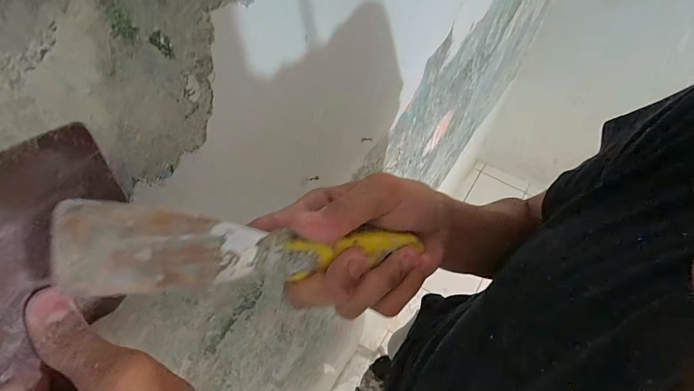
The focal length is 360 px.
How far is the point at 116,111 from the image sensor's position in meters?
0.167

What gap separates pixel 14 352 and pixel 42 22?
136 millimetres

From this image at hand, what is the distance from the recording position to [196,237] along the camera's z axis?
17.3 cm

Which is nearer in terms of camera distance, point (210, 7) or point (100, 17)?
point (100, 17)

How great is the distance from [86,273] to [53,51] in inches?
3.68

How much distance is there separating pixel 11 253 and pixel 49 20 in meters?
0.101

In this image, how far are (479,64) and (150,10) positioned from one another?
821 mm

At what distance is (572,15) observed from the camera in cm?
147.0

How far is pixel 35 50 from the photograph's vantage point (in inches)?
5.13

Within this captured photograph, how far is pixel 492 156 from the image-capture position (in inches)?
89.14

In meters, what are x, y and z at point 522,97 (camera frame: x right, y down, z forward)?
(0.957, -0.538, 1.957)

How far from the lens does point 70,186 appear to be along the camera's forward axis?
6.48 inches

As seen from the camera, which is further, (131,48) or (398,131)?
(398,131)

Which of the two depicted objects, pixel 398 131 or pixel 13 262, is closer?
pixel 13 262

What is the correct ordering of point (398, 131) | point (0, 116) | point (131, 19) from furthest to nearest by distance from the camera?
point (398, 131), point (131, 19), point (0, 116)

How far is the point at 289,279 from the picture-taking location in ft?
0.635

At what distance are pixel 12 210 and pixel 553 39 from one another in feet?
6.414

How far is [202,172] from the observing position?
40.8 centimetres

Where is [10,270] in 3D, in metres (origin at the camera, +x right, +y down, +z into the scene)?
(-0.150, 0.033, 0.159)

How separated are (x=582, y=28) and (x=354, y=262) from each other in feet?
5.988

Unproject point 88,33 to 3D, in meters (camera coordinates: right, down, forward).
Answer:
(-0.102, -0.064, 0.142)

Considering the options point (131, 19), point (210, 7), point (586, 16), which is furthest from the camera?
point (586, 16)

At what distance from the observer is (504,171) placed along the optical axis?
2.285 meters
